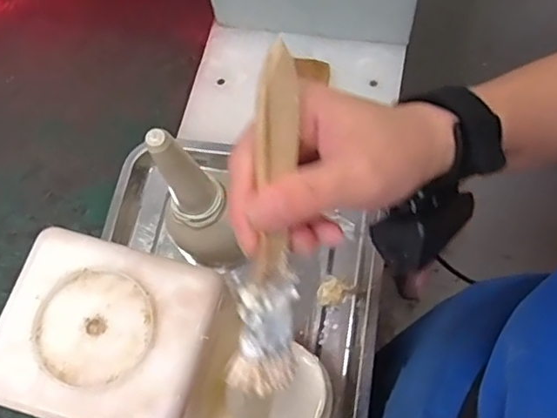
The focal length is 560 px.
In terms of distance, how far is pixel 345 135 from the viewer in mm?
233

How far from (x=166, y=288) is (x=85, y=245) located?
7.2cm

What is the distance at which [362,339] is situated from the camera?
0.52 m

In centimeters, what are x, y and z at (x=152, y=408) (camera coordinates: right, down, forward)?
(-8.3, 13.3, 36.9)

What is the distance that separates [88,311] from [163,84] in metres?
0.42

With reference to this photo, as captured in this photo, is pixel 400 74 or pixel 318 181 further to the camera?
pixel 400 74

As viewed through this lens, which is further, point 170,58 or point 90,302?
point 170,58

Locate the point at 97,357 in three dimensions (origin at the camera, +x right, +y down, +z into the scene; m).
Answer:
(-0.124, 0.102, 0.380)

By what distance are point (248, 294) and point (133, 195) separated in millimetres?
415

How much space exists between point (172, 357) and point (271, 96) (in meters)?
0.23

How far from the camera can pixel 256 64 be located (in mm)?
657

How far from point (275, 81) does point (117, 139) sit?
53.3cm

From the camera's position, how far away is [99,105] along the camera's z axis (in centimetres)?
73.3

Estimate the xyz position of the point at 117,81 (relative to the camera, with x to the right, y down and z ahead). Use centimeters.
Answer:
(-21.7, -17.1, 74.7)

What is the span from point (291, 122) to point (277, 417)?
32.8 centimetres

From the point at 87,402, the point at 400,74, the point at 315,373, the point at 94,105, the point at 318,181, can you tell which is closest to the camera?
the point at 318,181

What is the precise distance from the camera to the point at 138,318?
0.39 meters

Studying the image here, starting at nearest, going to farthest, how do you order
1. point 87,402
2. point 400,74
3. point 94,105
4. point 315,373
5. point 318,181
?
point 318,181 → point 87,402 → point 315,373 → point 400,74 → point 94,105

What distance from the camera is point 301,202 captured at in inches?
8.43

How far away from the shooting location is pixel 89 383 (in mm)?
373

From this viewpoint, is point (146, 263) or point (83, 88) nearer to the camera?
point (146, 263)

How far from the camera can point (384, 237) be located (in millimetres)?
296

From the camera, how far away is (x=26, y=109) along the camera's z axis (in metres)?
0.74
